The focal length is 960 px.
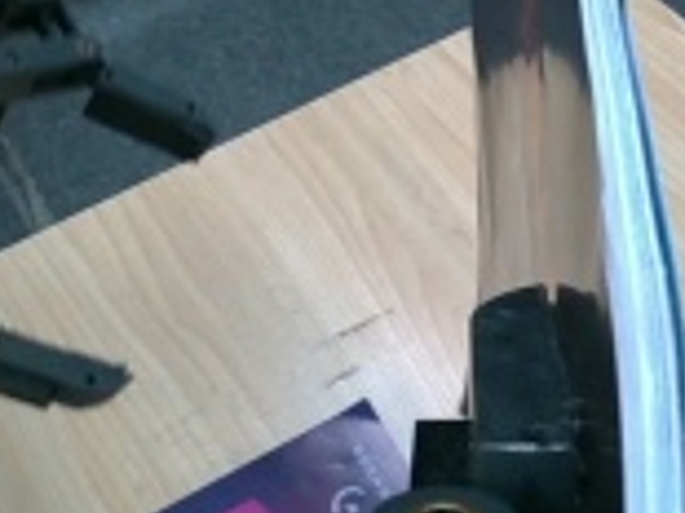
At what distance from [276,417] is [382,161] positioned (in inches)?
6.36

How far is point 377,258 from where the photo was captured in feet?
1.60

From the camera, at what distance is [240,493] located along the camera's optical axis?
379 millimetres

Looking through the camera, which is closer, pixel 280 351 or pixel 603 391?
pixel 603 391

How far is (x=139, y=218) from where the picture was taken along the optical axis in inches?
20.67

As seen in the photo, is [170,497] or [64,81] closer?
[64,81]

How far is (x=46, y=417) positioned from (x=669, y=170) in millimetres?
333

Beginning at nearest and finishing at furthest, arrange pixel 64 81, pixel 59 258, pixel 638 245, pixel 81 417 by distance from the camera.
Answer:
pixel 638 245, pixel 64 81, pixel 81 417, pixel 59 258

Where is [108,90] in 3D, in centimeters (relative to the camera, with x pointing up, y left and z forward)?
(5.3, 7.4, 32.8)

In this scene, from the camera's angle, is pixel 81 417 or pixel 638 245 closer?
pixel 638 245

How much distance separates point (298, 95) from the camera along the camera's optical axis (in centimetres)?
146.0

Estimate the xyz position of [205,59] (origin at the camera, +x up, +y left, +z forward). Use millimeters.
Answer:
(300, 201, 1532)

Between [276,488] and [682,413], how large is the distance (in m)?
0.32

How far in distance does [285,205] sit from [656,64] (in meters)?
0.23

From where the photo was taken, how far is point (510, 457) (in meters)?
0.08

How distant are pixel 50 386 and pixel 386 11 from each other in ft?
4.47

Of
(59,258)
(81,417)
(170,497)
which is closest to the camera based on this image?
(170,497)

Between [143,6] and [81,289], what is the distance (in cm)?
122.1

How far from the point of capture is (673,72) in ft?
1.78

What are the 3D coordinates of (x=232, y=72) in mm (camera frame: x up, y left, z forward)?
(276, 158, 1506)

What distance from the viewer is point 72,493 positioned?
0.43 meters

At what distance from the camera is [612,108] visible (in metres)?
0.08

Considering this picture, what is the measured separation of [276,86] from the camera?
1476 millimetres
